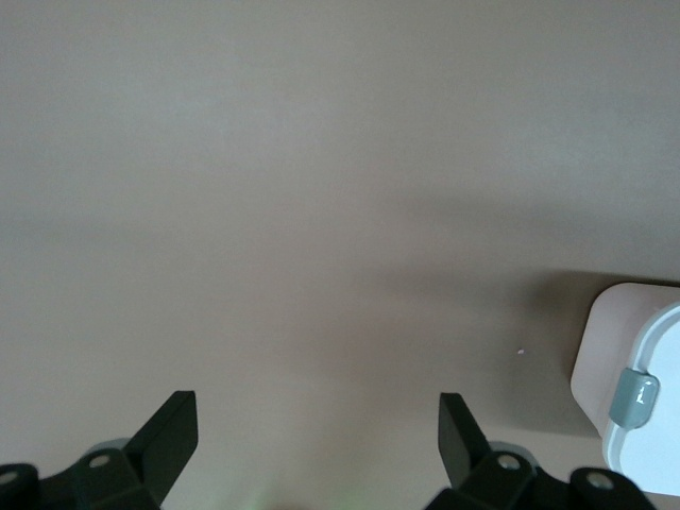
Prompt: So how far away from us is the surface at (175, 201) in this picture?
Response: 55.1 cm

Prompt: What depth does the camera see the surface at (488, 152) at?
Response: 52.7 cm

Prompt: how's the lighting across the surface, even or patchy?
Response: It's patchy and fairly dim, with soft shadows and some brighter areas.

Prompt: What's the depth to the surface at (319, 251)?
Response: 56.4 cm

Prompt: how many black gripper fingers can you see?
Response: Two black fingers are visible.

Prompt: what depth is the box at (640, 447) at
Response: 45.3 cm

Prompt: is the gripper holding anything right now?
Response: No, there's nothing between the jaws.

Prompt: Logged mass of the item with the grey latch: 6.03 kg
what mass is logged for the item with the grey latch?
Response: 6.03 kg

